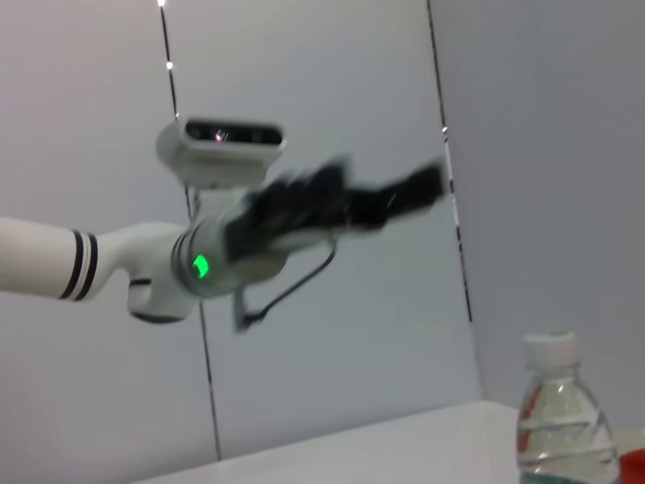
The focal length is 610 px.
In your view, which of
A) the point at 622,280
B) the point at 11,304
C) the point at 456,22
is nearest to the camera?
the point at 622,280

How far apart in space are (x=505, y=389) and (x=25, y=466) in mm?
647

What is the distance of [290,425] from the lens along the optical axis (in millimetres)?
864

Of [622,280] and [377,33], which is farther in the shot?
[377,33]

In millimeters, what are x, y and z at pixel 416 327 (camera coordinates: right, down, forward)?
(133, 128, 927)

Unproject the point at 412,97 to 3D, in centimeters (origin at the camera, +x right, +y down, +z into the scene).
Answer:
(12.8, -22.5, 94.2)

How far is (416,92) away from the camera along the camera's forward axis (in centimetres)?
94.4

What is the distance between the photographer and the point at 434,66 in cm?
95.2

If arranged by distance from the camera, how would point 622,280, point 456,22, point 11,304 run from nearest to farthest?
point 622,280 → point 11,304 → point 456,22

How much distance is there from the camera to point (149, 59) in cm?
82.7

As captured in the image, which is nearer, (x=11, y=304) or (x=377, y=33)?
(x=11, y=304)

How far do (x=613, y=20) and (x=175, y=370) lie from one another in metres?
0.668

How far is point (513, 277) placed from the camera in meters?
0.842

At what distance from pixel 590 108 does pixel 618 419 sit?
13.76 inches

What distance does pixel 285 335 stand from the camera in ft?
2.853

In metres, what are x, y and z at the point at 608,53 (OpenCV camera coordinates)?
(0.292, -0.199, 0.646)

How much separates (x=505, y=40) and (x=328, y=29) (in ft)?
0.852

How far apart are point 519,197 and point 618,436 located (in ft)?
1.128

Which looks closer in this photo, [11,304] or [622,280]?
[622,280]

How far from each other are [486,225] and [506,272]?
7.7 centimetres

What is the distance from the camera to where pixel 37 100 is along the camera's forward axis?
784 millimetres

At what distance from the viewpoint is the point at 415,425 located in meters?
0.858

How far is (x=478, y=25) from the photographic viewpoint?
33.57 inches
